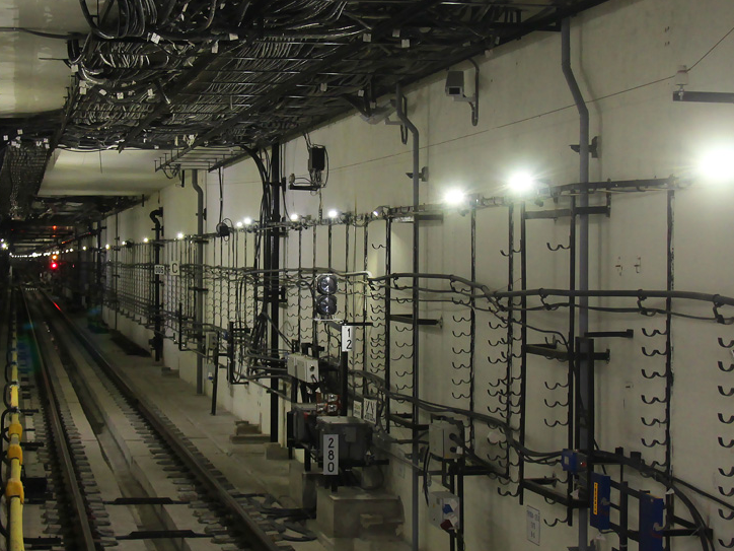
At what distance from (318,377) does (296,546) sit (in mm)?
2333

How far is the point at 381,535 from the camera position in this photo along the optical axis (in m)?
9.55

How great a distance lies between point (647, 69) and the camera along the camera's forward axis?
239 inches

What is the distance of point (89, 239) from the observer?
46.6 m

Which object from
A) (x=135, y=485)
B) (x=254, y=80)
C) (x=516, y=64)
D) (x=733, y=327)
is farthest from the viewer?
(x=135, y=485)

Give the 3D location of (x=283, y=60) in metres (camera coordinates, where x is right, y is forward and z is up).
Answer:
(-0.71, 8.02, 1.82)

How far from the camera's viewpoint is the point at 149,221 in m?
26.6

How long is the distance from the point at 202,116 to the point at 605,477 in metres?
7.35

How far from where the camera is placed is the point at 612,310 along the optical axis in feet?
19.9

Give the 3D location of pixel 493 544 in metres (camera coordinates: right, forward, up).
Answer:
(1.04, 8.00, -2.23)

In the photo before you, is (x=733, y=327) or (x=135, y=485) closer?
(x=733, y=327)

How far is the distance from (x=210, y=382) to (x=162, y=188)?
6.86 metres

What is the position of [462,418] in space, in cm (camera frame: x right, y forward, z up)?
(84, 850, -126)

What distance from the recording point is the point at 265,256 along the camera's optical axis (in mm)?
14364

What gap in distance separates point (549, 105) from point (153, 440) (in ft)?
29.9

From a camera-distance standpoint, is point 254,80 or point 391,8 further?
point 254,80

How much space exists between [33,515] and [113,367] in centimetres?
1303

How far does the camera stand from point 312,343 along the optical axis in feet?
39.1

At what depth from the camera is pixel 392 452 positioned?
387 inches

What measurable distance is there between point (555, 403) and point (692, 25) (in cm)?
272

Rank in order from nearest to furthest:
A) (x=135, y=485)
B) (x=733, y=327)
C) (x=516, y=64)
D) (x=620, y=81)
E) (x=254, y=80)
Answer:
(x=733, y=327) < (x=620, y=81) < (x=516, y=64) < (x=254, y=80) < (x=135, y=485)

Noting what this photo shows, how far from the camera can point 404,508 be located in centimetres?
966

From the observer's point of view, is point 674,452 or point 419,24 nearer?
point 674,452
